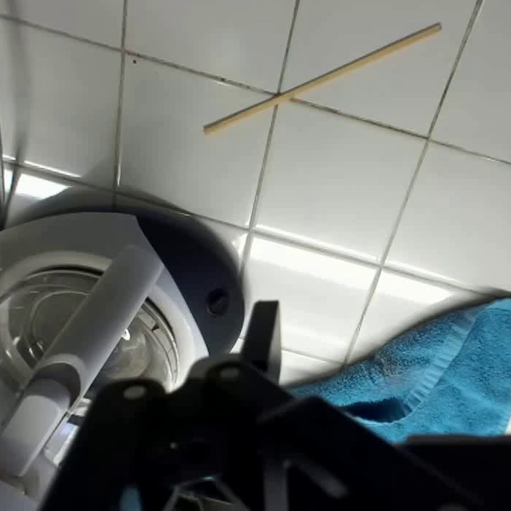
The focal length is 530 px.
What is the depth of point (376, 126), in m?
0.37
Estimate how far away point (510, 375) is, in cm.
45.9
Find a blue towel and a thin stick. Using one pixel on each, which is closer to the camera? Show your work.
Blue towel: at (451, 373), depth ≈ 46.1 cm
Thin stick: at (322, 81), depth ≈ 36.2 cm
Depths: 36.2 < 46.1
Answer: thin stick
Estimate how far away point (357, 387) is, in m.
0.47
